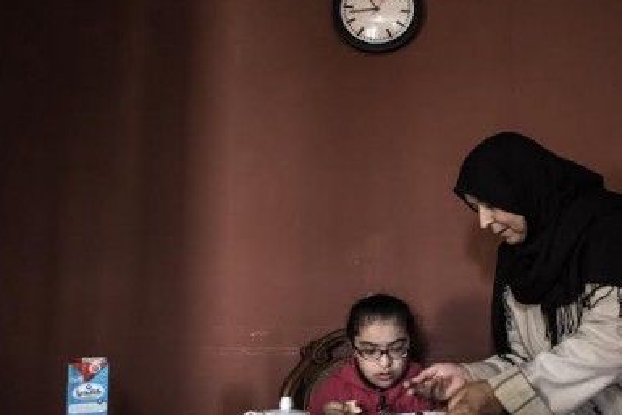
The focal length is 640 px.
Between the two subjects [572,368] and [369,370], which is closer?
[572,368]

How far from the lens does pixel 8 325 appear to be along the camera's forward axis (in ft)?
9.30

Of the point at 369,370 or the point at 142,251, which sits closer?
the point at 369,370

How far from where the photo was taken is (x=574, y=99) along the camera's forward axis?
2514mm

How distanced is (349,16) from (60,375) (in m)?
1.92

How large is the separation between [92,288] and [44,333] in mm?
278

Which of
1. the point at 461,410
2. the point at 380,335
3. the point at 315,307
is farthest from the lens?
the point at 315,307

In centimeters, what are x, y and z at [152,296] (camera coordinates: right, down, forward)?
(-65, 38, 275)

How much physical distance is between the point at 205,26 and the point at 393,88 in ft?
2.81

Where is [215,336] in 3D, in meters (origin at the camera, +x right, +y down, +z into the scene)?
(-0.39, 0.54, 2.67)

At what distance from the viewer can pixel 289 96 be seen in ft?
9.08

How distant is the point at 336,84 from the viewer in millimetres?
2736

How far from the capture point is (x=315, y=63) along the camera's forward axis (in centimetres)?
277

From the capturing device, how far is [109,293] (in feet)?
9.11

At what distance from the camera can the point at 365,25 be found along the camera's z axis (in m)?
2.71

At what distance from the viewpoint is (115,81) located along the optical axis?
9.56ft

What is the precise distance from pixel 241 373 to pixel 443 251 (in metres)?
0.97

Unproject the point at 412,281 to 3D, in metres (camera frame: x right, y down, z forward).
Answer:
(0.42, 0.30, 2.55)

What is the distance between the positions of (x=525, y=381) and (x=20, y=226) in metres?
2.24

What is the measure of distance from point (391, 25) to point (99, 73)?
4.18 ft

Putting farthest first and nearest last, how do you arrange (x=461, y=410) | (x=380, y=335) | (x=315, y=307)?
1. (x=315, y=307)
2. (x=380, y=335)
3. (x=461, y=410)

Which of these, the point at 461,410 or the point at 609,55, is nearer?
the point at 461,410

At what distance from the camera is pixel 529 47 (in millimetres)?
2585
